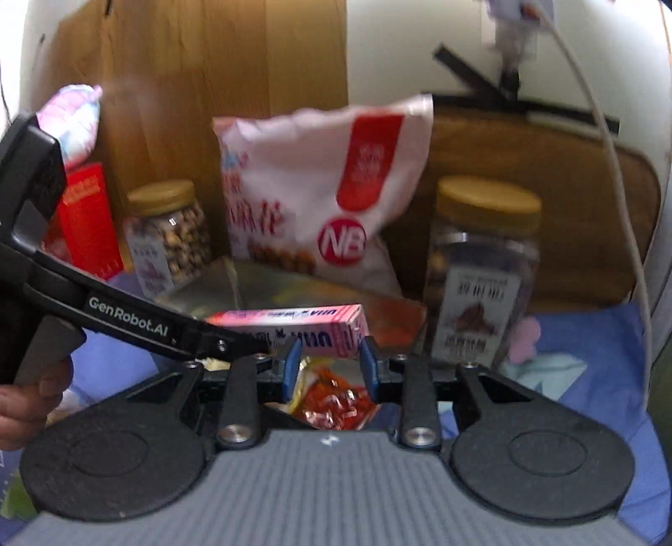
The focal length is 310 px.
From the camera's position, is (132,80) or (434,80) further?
(132,80)

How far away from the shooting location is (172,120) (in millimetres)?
342

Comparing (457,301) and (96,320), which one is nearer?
(96,320)

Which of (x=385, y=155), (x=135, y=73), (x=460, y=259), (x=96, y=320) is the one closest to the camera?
(x=96, y=320)

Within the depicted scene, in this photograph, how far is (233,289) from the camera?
31.4 centimetres

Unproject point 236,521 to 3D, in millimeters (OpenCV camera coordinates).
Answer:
(-14, 38, 34)

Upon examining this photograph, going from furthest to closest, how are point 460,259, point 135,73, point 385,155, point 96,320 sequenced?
1. point 135,73
2. point 385,155
3. point 460,259
4. point 96,320

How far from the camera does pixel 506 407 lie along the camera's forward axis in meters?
0.059

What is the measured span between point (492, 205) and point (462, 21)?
19.3cm

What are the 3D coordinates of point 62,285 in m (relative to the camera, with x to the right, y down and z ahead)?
(-0.101, 0.006, 0.086)

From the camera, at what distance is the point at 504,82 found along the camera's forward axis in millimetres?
222

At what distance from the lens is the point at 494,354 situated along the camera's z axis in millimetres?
236

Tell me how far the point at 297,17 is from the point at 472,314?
33.1cm

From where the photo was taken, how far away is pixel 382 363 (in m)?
0.101

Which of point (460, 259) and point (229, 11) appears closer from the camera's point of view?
point (460, 259)

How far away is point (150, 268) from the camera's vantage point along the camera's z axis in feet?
1.105

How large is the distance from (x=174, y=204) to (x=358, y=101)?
231mm

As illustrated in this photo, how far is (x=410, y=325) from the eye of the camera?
0.223 metres

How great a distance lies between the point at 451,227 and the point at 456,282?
42mm

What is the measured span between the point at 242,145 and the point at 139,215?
15.7 cm

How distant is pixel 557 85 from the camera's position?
206 mm

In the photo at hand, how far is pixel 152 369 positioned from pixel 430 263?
0.926 feet

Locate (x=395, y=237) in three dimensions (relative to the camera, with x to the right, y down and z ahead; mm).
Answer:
(63, -30, 292)
